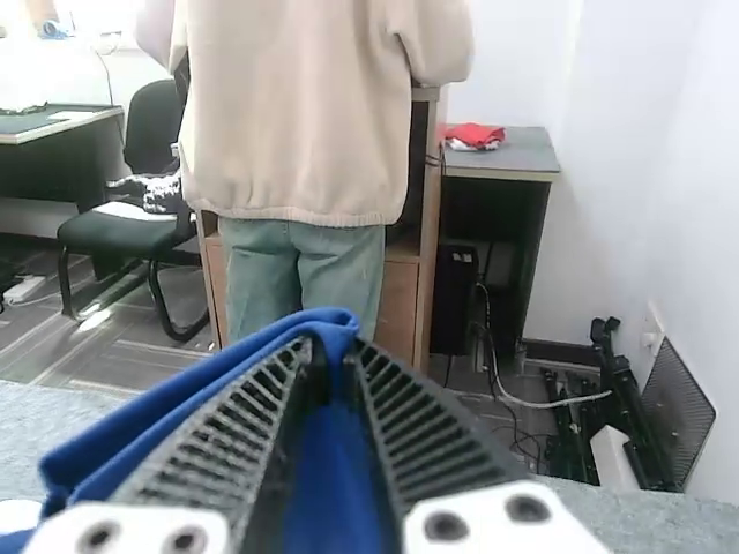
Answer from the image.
- Along the viewing direction, how far away is pixel column 64, row 169? Answer in inches. Roughly is fine. Digits only.
= 83
- What's the camera's distance to pixel column 417, row 231? Answer in inches. Roughly is fine. Digits only.
= 46
- Camera distance of pixel column 502, row 473? Answer in inches. Roughly is fine. Digits only.
= 3
- Given 34 inches, is pixel column 687, row 425 nearer the camera than that? Answer yes or no.
= No
- Camera distance of pixel column 30, row 294? Answer in inches. Roughly is fine. Digits only.
= 85
